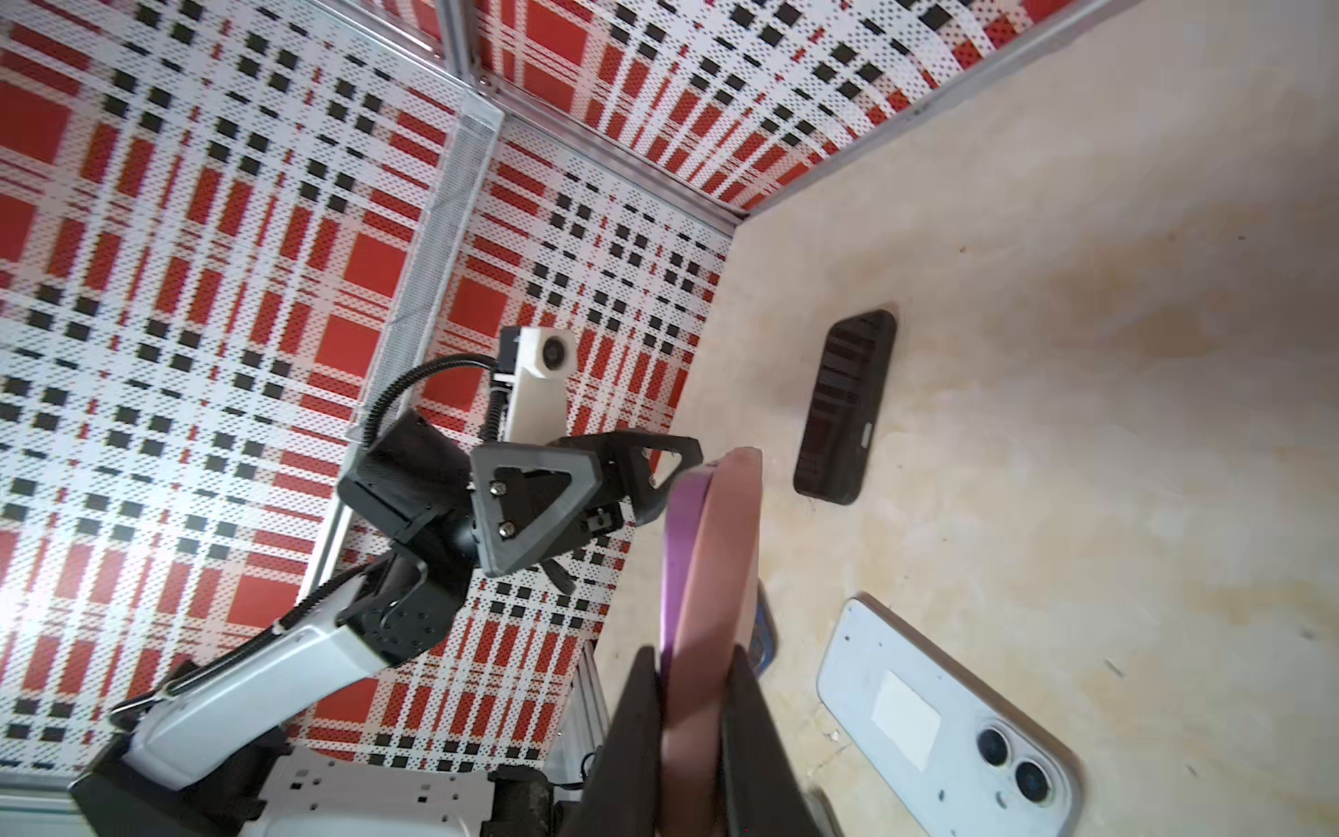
Tell me the distance from the viewpoint to the black phone. In cm, please. Number only.
38.9
How long is the black phone in reality? In cm, please. Number only.
14.8
